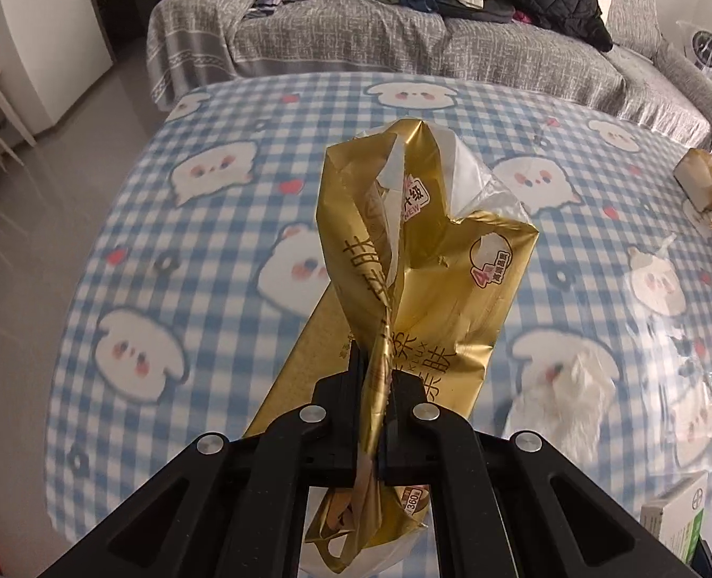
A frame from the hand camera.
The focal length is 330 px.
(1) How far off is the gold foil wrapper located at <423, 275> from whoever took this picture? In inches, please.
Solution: ~4.9 inches.
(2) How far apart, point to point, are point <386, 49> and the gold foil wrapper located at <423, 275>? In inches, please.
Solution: ~34.5 inches.
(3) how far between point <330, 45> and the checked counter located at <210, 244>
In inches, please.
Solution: ~30.7 inches.
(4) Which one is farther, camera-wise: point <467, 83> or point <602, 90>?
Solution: Point <602, 90>.
